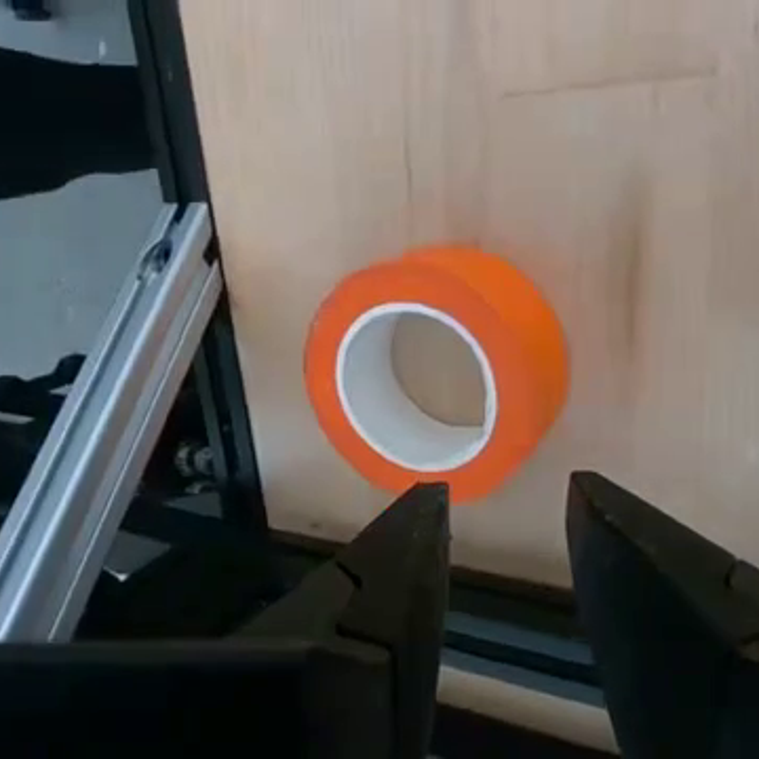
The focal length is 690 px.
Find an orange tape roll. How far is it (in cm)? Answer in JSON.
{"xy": [448, 283], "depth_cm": 15.0}
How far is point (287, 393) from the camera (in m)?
0.206
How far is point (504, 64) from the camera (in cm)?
14.9
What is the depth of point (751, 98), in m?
0.130
